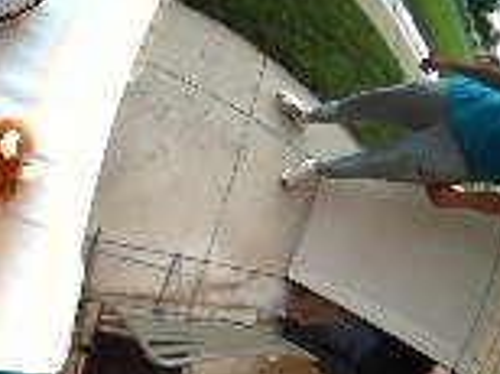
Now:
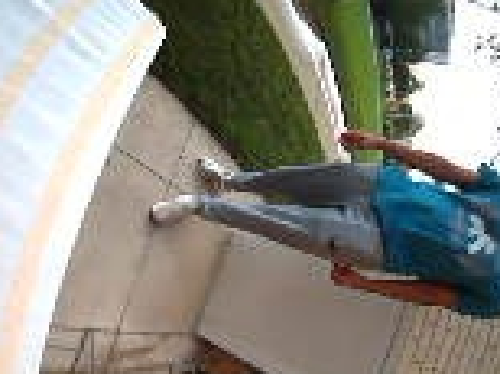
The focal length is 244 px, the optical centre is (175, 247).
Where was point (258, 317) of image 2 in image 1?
[350, 255]
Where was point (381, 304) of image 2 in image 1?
[478, 235]
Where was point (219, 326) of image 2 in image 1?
[311, 270]
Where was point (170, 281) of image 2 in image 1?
[258, 215]
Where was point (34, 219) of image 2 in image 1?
[110, 26]
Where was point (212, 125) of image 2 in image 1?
[285, 61]
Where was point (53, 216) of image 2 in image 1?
[122, 26]
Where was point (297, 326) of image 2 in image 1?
[391, 264]
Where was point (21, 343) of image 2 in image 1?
[96, 97]
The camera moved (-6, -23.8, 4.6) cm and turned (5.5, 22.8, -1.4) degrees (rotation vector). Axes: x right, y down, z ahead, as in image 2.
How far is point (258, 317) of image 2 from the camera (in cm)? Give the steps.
In image 1: (350, 255)
Lens distortion: too large to triangulate
Estimated depth ≈ 145.0 cm
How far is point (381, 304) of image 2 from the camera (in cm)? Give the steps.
In image 1: (478, 235)
Lens distortion: too large to triangulate
Estimated depth ≈ 101.1 cm
